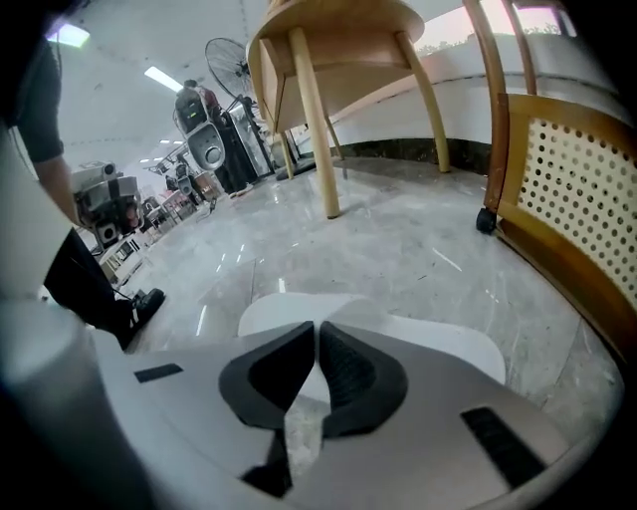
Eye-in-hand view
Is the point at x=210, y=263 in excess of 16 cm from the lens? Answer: Yes.
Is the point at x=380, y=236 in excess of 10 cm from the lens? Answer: Yes.
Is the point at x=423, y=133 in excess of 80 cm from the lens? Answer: No.
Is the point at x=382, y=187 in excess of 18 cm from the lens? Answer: Yes.
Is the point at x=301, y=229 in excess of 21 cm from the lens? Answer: Yes.
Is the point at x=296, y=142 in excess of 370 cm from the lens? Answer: No.
